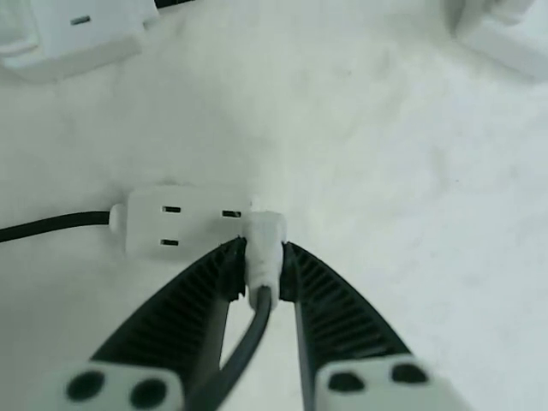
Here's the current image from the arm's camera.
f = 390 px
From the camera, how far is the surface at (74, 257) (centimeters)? 15.5 centimeters
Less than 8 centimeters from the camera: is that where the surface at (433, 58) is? nope
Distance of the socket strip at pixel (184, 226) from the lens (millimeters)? 151 millimeters
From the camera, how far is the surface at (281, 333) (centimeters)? 16.2 centimeters
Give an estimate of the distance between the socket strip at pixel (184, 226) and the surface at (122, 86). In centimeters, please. 6.2 centimeters
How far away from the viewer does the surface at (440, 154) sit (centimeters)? 16.5 centimeters
